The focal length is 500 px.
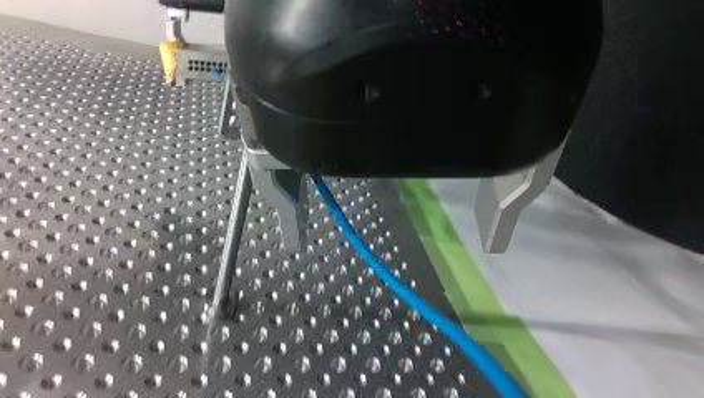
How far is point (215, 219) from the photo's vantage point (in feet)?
1.134

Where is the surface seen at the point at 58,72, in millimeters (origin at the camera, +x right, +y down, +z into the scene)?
(-281, -134, 475)

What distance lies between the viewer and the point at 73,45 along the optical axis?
543mm

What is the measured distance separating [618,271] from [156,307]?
0.423 meters

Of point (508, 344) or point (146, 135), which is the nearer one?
point (508, 344)

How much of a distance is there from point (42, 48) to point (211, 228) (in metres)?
0.334

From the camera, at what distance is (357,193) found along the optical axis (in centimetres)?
44.2

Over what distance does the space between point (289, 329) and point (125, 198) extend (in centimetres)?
15.3

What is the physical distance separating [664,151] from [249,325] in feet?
1.853

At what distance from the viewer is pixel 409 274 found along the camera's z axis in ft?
1.171

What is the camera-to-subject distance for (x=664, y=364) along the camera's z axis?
14.22 inches

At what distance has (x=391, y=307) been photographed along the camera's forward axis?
31.9 cm

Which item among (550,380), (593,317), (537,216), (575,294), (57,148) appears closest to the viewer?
(550,380)

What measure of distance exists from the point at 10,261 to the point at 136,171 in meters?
0.121

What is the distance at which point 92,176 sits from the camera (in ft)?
1.142

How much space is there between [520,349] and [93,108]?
1.288ft

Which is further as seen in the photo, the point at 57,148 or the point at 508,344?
the point at 57,148

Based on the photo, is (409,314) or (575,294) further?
(575,294)

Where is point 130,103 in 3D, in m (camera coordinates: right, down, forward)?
(-0.208, -0.102, 0.463)

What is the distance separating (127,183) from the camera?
355 mm

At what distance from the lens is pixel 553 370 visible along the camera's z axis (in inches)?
12.38

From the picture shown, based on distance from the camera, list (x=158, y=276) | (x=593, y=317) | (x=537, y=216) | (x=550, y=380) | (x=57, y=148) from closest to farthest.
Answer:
(x=158, y=276), (x=550, y=380), (x=57, y=148), (x=593, y=317), (x=537, y=216)

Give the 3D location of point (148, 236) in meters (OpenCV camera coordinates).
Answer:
(-0.129, 0.013, 0.313)
